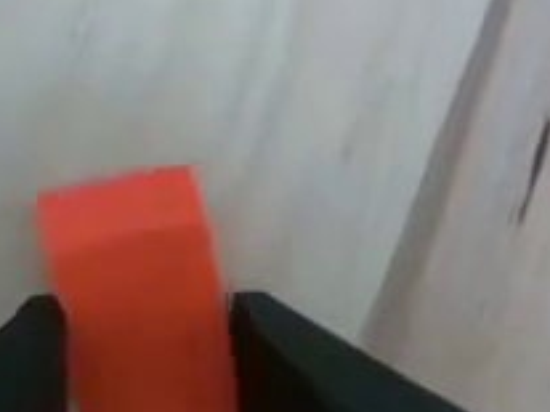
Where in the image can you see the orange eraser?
[142,349]

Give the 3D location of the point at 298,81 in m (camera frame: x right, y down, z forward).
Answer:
(0.002, -0.013, 0.090)

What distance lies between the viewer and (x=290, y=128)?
9.0cm

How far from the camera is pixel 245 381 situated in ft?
0.32

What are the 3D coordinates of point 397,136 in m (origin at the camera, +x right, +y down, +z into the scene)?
(0.012, -0.007, 0.092)

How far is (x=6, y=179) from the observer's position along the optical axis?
8.4 cm

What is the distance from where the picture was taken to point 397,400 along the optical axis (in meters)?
0.08

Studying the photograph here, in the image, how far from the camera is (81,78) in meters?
0.09

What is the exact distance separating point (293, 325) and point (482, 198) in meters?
0.02

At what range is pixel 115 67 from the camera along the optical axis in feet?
0.28

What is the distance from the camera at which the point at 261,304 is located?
0.09 m

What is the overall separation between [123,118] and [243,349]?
0.095ft

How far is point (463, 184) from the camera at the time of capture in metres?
0.09

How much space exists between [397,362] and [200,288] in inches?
0.86
